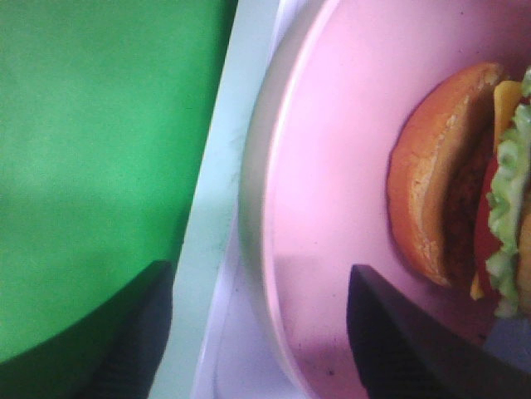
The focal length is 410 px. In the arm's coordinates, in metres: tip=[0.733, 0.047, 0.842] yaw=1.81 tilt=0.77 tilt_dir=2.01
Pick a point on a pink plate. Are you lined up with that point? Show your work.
Pink plate: at (354, 66)
Spot straight below the gripper: (207, 263)
Gap right in the picture ≈ 0.060 m
Gap up in the picture ≈ 0.067 m
Picture right, in the arm's axes = (cos(yaw), sin(yaw)) = (cos(1.81), sin(1.81)) = (-0.237, 0.972)
Picture up, in the arm's axes = (-sin(yaw), cos(yaw)) = (-0.972, -0.237)
Move = gap right × picture right + gap up × picture up = 0.060 × (-0.237, 0.972) + 0.067 × (-0.972, -0.237) = (-0.079, 0.042) m
Target = tip + move = (0.733, 0.047) + (-0.079, 0.042) = (0.654, 0.089) m
Length of the move = √((-0.079)² + 0.042²) = 0.089 m
Lined up (within 0.02 m)? 0.089 ≥ 0.02, so no
